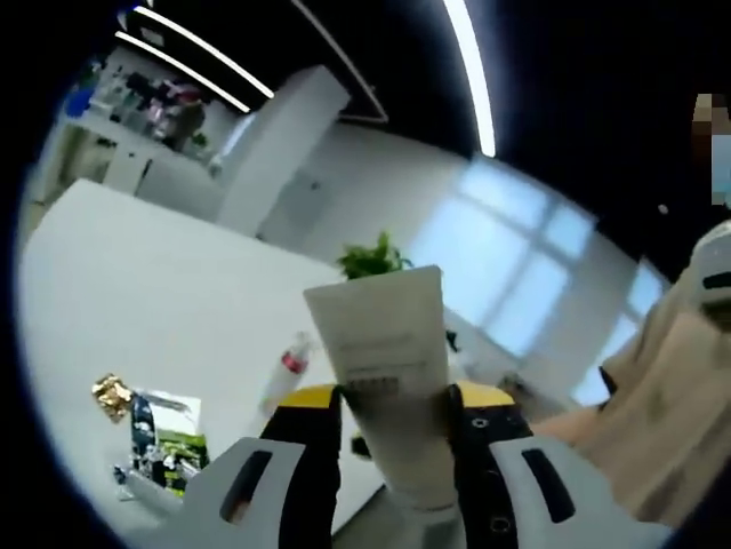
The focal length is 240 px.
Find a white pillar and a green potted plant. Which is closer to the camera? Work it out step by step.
White pillar: at (292, 120), depth: about 211.5 cm
Green potted plant: at (361, 262), depth: about 109.4 cm
Depths: 109.4 < 211.5
Answer: green potted plant
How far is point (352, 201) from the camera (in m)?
2.855
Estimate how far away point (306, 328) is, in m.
0.704
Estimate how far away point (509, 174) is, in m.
2.237
